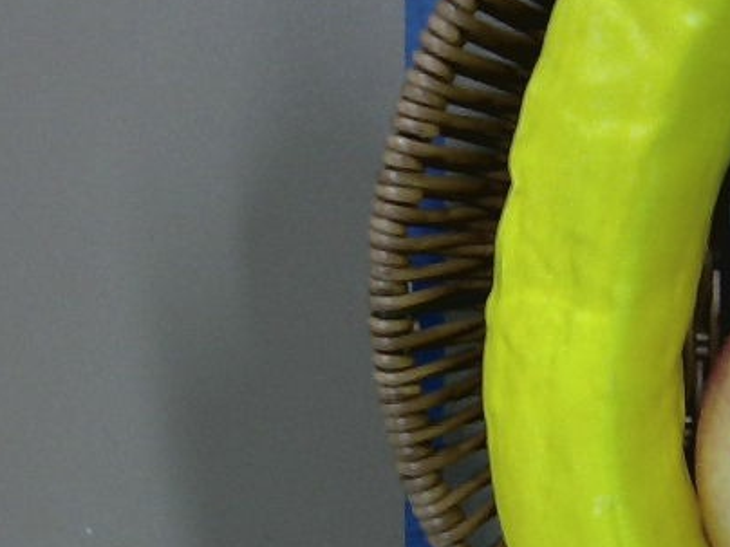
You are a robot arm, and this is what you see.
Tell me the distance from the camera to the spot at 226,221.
About 22.2 centimeters from the camera.
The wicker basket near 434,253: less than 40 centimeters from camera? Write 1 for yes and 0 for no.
1
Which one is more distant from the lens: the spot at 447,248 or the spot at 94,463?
The spot at 94,463, I'd say.
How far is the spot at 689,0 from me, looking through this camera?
Depth: 12.9 centimeters.
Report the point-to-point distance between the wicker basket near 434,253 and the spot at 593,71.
~5.2 centimeters
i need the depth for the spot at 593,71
14.2 centimeters from the camera.
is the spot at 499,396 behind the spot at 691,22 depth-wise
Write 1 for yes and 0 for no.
1
